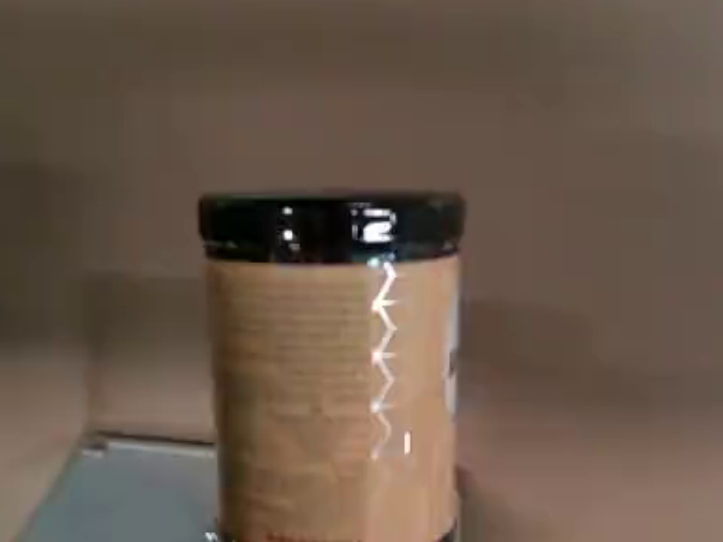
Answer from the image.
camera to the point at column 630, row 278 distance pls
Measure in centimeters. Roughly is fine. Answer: Somewhere near 39 centimeters.
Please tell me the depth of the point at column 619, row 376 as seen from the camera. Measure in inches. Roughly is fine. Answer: Somewhere near 16 inches.
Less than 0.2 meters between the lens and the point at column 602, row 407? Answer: No.
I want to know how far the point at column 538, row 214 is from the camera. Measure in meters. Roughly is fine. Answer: 0.38 meters from the camera.
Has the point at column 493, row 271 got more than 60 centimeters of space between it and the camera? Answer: No.
